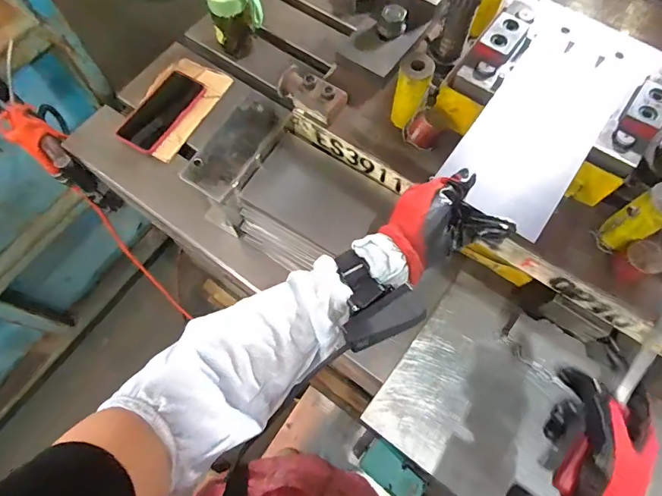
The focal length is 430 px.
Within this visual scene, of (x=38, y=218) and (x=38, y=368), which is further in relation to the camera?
(x=38, y=368)

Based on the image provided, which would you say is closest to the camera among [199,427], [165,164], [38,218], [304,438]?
[199,427]

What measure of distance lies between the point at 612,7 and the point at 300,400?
1420mm

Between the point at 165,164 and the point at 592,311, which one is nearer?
the point at 592,311

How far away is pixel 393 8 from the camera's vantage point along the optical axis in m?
0.594

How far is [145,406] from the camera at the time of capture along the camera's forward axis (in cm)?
28.3

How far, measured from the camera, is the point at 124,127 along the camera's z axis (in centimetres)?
73.7

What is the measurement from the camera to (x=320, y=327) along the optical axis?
36.3cm

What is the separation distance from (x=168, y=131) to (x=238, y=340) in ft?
1.681

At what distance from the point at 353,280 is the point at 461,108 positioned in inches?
11.82

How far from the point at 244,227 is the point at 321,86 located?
23.2 cm

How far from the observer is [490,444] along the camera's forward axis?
57.6 cm

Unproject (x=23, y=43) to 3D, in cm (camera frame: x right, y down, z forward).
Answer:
(-59.1, -39.3, 81.7)

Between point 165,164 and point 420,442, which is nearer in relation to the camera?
point 420,442

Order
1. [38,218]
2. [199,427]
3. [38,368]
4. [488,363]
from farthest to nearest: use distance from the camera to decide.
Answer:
[38,368] > [38,218] > [488,363] > [199,427]

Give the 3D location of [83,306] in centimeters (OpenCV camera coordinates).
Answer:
(-86.7, 20.3, 148.8)

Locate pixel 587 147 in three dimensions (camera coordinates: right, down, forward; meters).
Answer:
(0.281, -0.110, 0.466)

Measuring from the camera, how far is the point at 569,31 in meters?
0.529

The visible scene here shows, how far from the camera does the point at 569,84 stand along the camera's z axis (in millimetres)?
501

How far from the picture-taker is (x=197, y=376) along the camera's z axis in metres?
0.322

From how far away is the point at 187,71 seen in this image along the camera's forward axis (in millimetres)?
778

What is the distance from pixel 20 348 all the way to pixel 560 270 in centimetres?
158.9

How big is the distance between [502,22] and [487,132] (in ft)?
0.519
